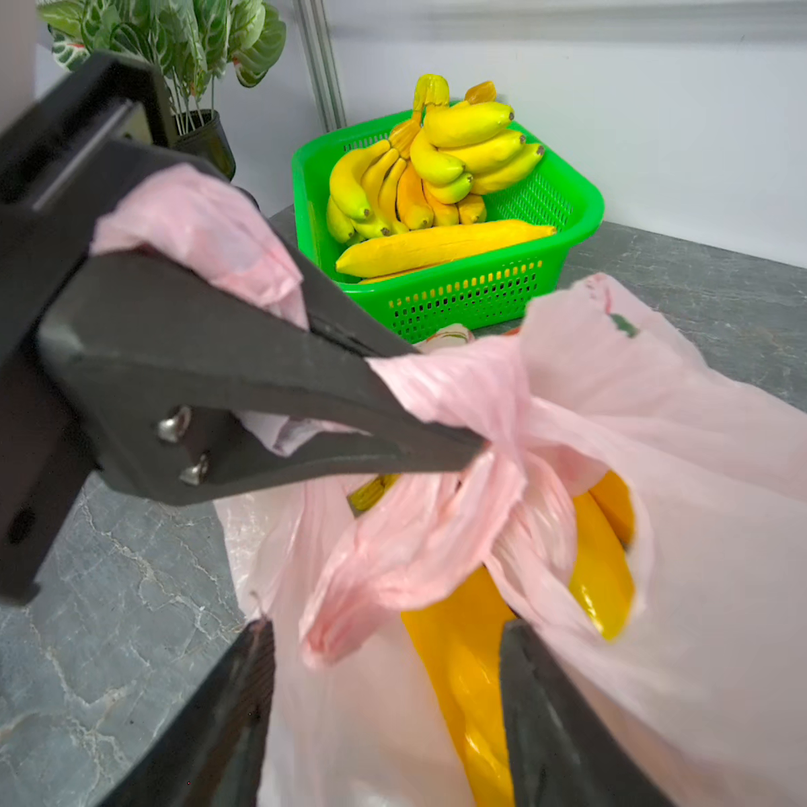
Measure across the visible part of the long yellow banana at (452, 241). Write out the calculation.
Real span: about 18.4 cm
Edges: (335, 265), (533, 225)
Span in the image = sqrt((533 - 335)^2 + (265 - 225)^2) = 202 px
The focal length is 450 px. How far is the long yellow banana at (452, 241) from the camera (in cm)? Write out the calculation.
Depth = focal length * real span / span in the image = 450 * 18.4 / 202 = 41.0 cm
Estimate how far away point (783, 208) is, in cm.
42.8
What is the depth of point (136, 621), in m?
0.311
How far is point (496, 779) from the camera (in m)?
0.168
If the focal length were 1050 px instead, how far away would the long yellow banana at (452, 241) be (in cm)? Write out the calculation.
Depth = focal length * real span / span in the image = 1050 * 18.4 / 202 = 95.6 cm
